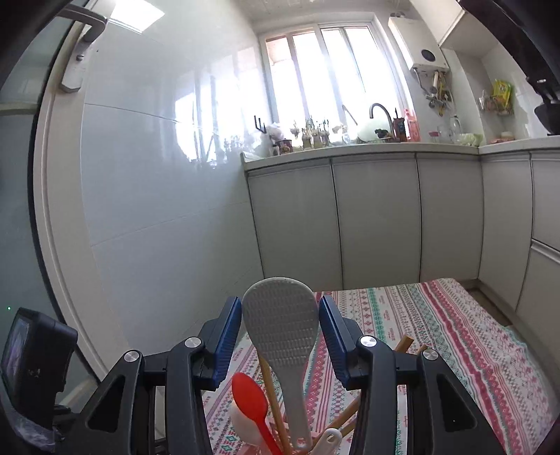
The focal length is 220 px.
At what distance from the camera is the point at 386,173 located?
84.2 cm

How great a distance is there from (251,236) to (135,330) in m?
0.715

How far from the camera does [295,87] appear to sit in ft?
4.692

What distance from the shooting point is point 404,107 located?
121.0 cm

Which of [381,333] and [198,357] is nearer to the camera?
[198,357]

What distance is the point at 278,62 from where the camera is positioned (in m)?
1.390

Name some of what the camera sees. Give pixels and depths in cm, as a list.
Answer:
- red spoon (250, 399): 13.7 cm
- grey rice paddle (281, 336): 11.1 cm

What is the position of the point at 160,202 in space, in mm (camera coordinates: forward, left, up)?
(483, 309, 109)

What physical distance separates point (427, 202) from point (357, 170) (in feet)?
1.224

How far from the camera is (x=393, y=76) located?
115.6 cm

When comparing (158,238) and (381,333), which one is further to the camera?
(158,238)

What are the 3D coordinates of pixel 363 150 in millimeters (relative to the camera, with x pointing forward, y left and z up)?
(831, -362, 416)

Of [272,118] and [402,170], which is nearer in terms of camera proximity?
[402,170]

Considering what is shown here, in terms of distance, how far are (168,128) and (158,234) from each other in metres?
0.310

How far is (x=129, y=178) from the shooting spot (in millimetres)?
382

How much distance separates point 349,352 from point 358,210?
929 millimetres

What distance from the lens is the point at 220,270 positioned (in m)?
0.743

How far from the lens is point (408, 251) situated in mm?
907
